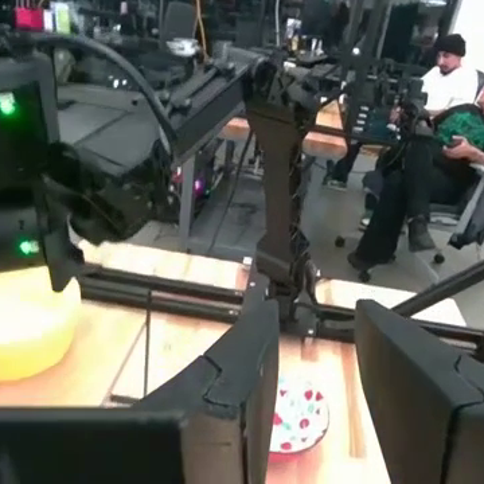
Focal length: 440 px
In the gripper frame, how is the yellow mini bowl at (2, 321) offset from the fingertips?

24.4 centimetres to the left, 12.7 centimetres down, 22.0 centimetres forward

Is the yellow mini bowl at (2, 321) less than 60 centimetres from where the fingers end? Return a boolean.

True

